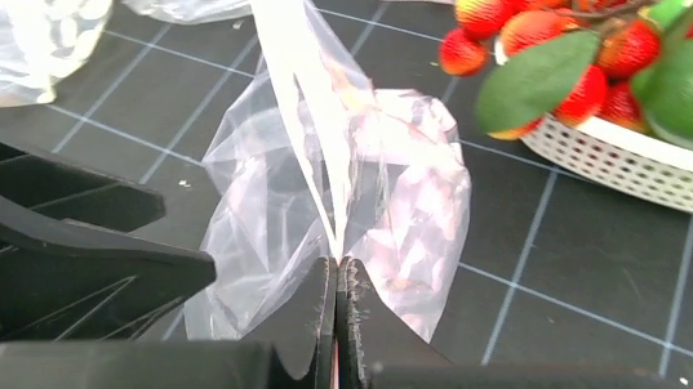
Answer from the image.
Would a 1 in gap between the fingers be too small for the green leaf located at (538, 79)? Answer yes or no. Yes
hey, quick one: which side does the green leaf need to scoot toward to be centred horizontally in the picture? Left
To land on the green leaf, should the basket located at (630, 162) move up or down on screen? Up
